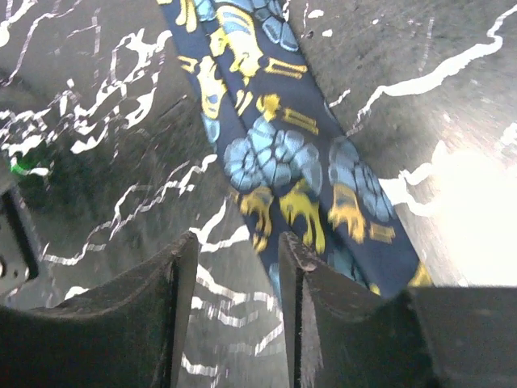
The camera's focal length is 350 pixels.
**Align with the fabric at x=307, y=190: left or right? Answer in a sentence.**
Aligning the TCP with the fabric at x=307, y=190 requires a shift to the right.

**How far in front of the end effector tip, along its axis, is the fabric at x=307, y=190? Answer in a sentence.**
Measured along the approach axis, the fingertips are short of the fabric at x=307, y=190 by 3.1cm.

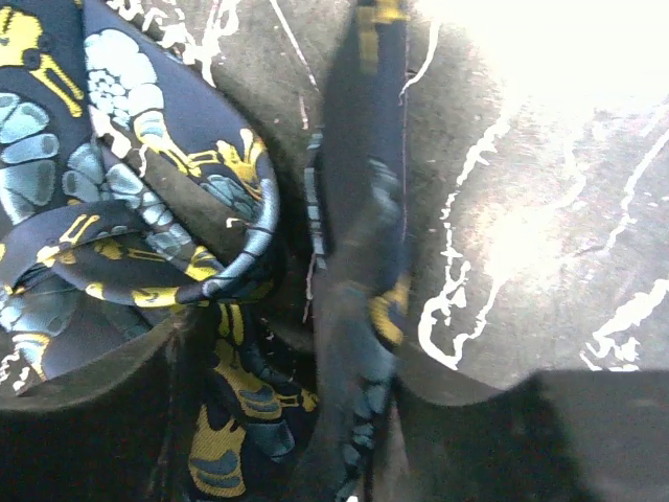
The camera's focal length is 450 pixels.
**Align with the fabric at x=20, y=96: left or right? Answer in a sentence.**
Aligning the TCP with the fabric at x=20, y=96 requires a shift to the left.

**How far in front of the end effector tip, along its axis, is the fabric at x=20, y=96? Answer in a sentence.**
Measured along the approach axis, the fingertips are short of the fabric at x=20, y=96 by 4.2cm.

